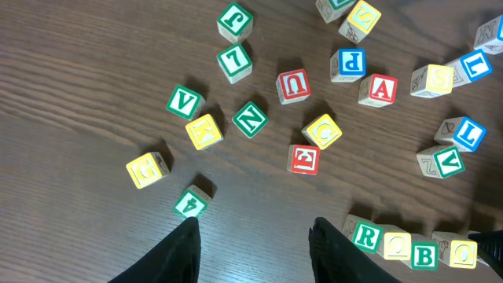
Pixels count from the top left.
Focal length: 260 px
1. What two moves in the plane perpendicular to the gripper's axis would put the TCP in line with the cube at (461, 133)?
23.4 cm right / 4.4 cm down.
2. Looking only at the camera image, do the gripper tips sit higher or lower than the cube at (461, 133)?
Lower.
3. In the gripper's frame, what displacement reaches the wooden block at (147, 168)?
11.3 cm left / 7.3 cm down / 16.1 cm forward.
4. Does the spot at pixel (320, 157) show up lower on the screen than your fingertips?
No.
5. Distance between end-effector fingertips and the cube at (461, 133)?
About 30.5 cm.
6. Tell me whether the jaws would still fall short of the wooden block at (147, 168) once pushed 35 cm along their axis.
No.
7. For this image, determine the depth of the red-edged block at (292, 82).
About 28.0 cm.
